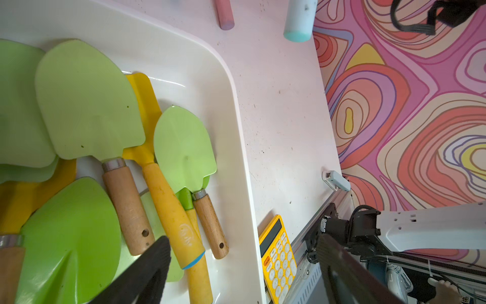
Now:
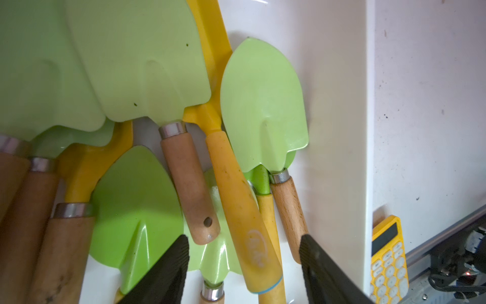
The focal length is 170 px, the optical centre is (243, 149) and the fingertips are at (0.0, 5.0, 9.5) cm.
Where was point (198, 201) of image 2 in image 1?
[137, 217]
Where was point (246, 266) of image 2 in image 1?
[179, 249]
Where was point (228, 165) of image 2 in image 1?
[162, 185]
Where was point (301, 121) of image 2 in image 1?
[211, 155]
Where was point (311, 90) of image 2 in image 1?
[215, 136]
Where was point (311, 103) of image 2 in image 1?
[216, 144]
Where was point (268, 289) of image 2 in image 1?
[194, 261]
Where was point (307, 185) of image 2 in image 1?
[219, 199]
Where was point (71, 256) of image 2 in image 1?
[6, 283]
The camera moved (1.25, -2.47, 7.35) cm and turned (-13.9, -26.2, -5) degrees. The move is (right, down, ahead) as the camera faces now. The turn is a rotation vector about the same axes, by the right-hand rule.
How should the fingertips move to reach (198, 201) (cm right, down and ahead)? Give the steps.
Same point in image 1: (137, 217)
Lens distortion: small
Corrected for the turn = (137, 217) rotated by (13.9, 26.2, 5) degrees = (226, 161)
Disparity in y = 161 - 201 = -40 px
Pixels from centre = 161 - 149 = 12 px
Depth = (focal length * move down - pixels from centre * move ahead) / disparity = (170 * (-2.47) - 12 * 7.35) / (-40) = (-419.9 - 88.2) / (-40) = -508.1 / (-40) = 12.7 cm
Right of the camera ≈ -3.4 cm
Down from the camera ≈ 3.7 cm
From the fingertips = (right, down, depth) - fingertips = (-3.4, 3.7, 12.7) - (0.0, 5.0, 9.5) = (-3.4, -1.3, 3.2) cm
Is that point where the fingertips would close? no
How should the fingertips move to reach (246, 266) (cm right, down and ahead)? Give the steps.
Same point in image 1: (179, 249)
Lens distortion: small
Corrected for the turn = (179, 249) rotated by (13.9, 26.2, 5) degrees = (256, 193)
Disparity in y = 193 - 266 = -73 px
Pixels from centre = 193 - 149 = 44 px
Depth = (focal length * move down - pixels from centre * move ahead) / disparity = (170 * (-2.47) - 44 * 7.35) / (-73) = (-419.9 - 323.4) / (-73) = -743.3 / (-73) = 10.2 cm
Right of the camera ≈ 0.2 cm
Down from the camera ≈ 6.6 cm
From the fingertips = (right, down, depth) - fingertips = (0.2, 6.6, 10.2) - (0.0, 5.0, 9.5) = (0.2, 1.6, 0.7) cm
Is that point where the fingertips would close? maybe
